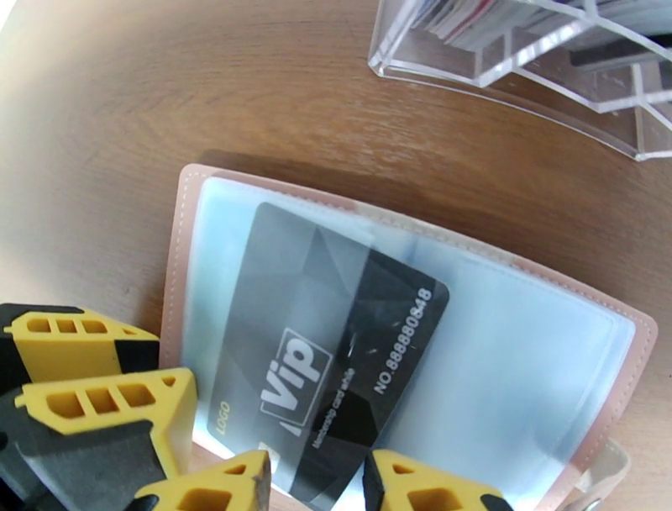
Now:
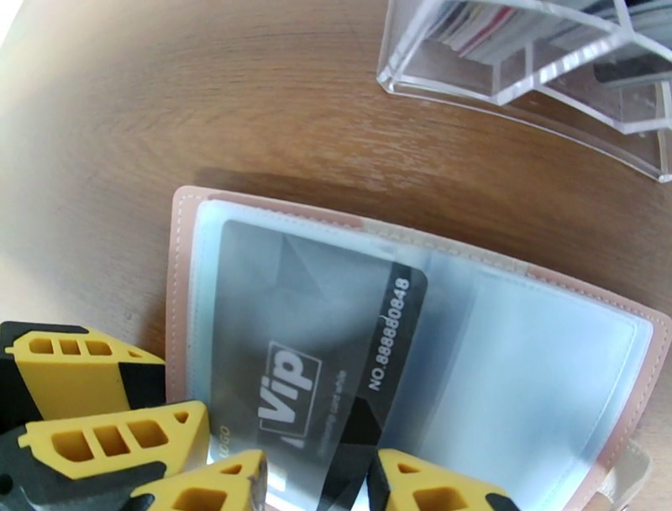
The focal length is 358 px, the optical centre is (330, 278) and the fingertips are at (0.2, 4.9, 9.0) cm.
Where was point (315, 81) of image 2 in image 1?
[310, 65]
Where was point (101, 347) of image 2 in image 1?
[96, 326]
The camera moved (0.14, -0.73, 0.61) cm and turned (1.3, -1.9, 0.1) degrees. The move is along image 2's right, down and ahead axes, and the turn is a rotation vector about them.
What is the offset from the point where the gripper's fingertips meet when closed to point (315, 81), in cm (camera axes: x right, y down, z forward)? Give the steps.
Same point in image 1: (310, 65)
Lens distortion: small
Without the rotation = (310, 65) rotated by (-1.3, 1.9, -0.1) degrees = (322, 76)
Disparity in x = 322 − 315 = 7 px, too small to triangulate
Estimated depth ≈ 9.4 cm
Right of the camera ≈ -0.4 cm
Down from the camera ≈ -5.9 cm
Offset = (right, down, depth) − fingertips = (-0.4, -5.9, 9.4) − (0.2, 4.9, 9.0) = (-0.6, -10.8, 0.4) cm
Would closing now pinch that exact spot? no
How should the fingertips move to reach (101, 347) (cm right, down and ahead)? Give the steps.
Same point in image 1: (96, 326)
Lens distortion: too large to triangulate
Estimated depth ≈ 10.6 cm
Right of the camera ≈ -8.3 cm
Down from the camera ≈ 2.5 cm
Offset = (right, down, depth) − fingertips = (-8.3, 2.5, 10.6) − (0.2, 4.9, 9.0) = (-8.5, -2.4, 1.6) cm
Would closing now pinch that exact spot? no
